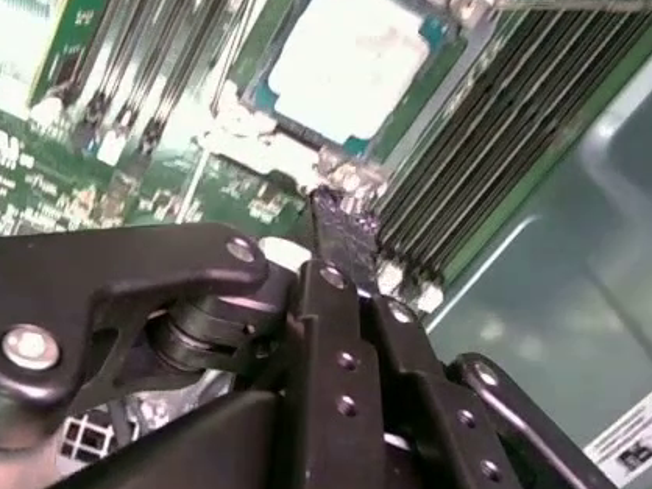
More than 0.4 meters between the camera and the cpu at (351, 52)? no
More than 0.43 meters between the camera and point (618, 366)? no
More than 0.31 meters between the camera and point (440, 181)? no
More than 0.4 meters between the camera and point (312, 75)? no
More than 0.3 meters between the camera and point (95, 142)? no
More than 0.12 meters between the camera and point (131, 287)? no
